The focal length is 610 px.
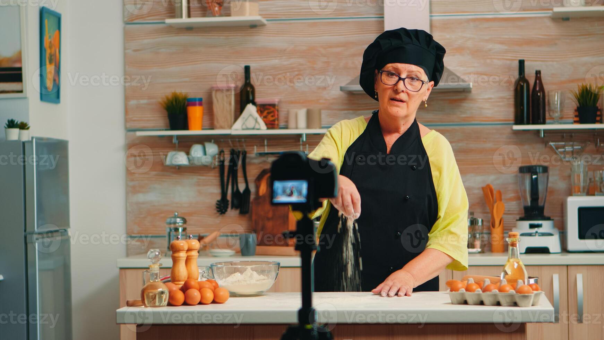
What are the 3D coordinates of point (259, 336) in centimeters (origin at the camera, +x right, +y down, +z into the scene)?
(-10, 40, 146)

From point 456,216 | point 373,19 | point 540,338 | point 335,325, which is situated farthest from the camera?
point 373,19

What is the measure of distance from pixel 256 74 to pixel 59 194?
4.37 feet

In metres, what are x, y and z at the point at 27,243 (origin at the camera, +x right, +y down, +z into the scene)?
(-1.35, 0.36, 3.00)

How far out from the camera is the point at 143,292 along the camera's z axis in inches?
58.1

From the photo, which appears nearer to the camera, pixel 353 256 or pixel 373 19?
pixel 353 256

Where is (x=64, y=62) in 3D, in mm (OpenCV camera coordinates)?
(-1471, -665, 3773)

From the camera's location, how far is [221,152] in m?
3.72

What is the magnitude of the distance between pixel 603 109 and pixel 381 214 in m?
2.12

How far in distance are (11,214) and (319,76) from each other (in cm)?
186

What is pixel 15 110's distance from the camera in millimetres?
3336

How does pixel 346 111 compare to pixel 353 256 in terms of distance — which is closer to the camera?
pixel 353 256

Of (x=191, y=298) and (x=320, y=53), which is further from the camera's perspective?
(x=320, y=53)

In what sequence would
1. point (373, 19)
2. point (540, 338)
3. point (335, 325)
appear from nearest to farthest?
point (335, 325) → point (540, 338) → point (373, 19)

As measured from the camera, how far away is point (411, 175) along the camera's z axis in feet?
6.33

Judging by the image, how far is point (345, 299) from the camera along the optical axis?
5.18ft

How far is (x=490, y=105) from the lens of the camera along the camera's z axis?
3578 mm

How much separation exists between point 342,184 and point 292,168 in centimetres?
63

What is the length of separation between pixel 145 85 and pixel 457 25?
193cm

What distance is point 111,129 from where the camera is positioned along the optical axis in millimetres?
3799

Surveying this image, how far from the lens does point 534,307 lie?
4.57 feet

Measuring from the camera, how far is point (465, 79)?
11.6 feet

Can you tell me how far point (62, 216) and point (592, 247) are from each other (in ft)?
9.25
